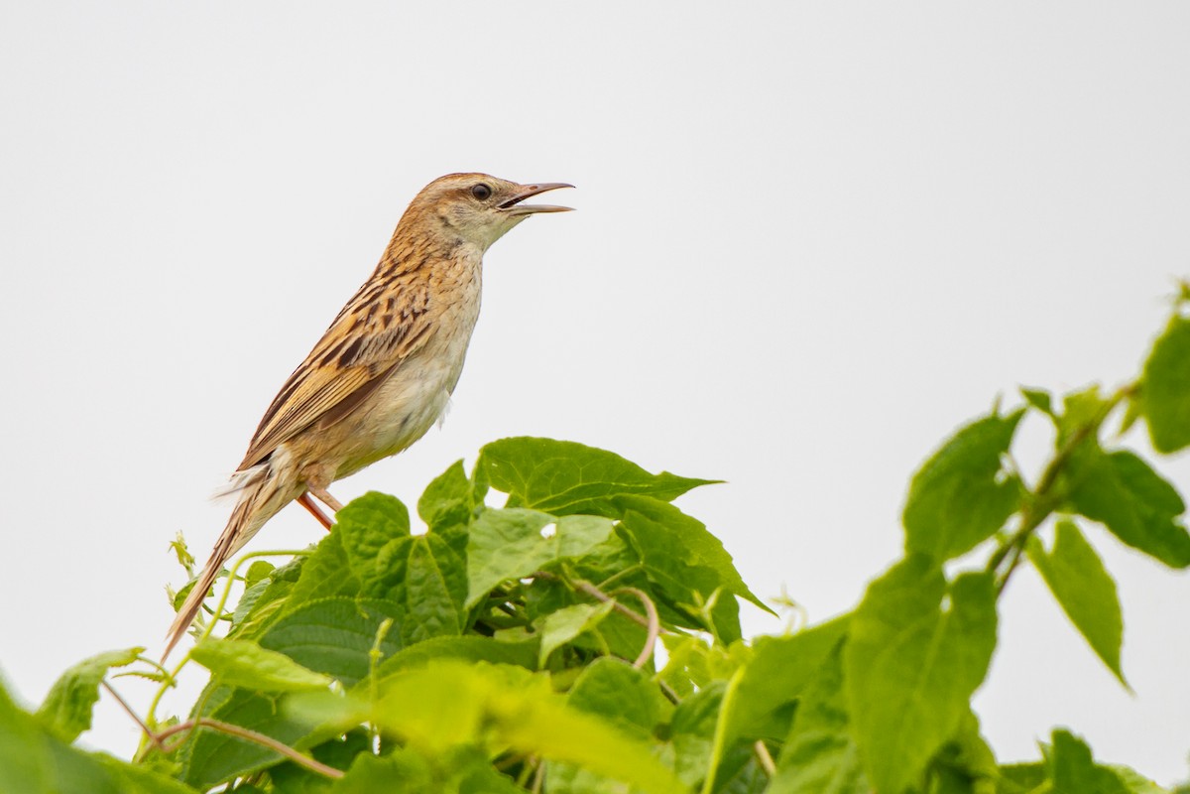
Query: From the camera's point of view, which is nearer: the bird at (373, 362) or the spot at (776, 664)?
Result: spot at (776, 664)
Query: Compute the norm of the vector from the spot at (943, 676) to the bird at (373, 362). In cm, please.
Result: 37.6
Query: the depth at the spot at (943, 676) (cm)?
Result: 30.8
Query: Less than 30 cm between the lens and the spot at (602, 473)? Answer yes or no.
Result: no
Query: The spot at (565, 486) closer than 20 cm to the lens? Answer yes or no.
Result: no
